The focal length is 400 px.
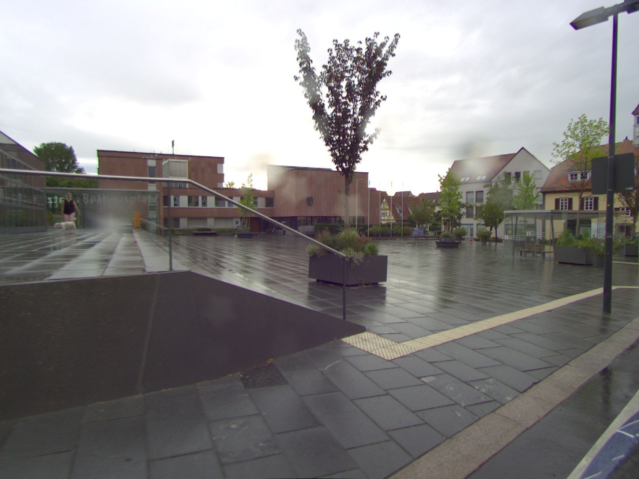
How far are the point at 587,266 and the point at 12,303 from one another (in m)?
21.8

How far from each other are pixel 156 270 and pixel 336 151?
7.04 metres

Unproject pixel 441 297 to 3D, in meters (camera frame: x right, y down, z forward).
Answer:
(2.61, 1.19, 8.59)

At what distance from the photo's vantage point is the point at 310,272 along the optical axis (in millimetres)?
10674

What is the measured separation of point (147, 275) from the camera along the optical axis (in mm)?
3735

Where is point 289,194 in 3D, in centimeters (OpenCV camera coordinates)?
(-455, -654, 5915)

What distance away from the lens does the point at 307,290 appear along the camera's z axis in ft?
29.4

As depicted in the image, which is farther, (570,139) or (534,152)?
(534,152)

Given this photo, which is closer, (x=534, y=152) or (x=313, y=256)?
(x=313, y=256)

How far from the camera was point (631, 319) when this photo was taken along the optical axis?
7417mm

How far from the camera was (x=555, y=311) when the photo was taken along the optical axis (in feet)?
25.6

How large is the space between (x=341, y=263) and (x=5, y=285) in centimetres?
740

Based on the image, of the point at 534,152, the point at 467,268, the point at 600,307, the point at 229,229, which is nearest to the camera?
the point at 600,307

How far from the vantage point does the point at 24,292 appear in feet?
10.2

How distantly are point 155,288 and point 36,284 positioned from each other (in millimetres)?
926

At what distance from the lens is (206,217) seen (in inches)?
2396

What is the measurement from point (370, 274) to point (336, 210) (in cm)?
4997

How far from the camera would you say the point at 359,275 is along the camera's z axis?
9.82 meters

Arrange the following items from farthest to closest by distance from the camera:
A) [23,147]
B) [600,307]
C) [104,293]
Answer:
[23,147] > [600,307] > [104,293]

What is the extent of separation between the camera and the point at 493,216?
52236mm

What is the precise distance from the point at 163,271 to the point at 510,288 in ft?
30.4

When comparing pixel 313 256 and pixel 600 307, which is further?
pixel 313 256

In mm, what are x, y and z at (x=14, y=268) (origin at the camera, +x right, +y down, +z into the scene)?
(-3035, 278, 3883)
